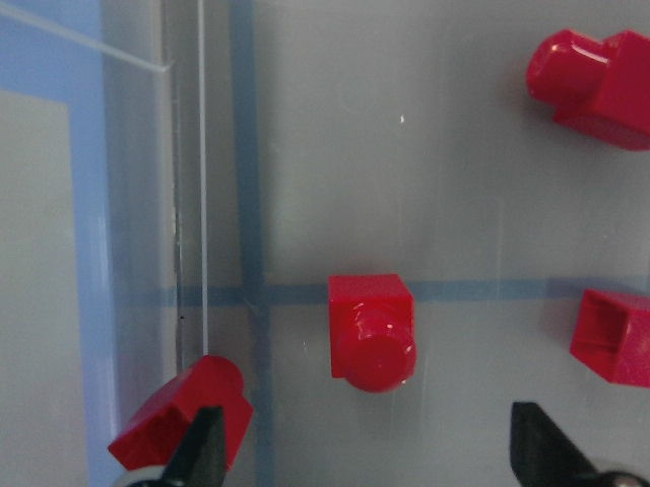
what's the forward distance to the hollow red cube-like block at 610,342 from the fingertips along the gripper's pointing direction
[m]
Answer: Roughly 0.034 meters ahead of the tips.
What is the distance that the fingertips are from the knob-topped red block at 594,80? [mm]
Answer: Roughly 143 millimeters.
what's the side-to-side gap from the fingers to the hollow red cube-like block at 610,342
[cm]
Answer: Close to 10.3 centimeters right.
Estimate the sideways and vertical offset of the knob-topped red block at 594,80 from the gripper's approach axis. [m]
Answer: It's 0.083 meters right and 0.115 meters up.
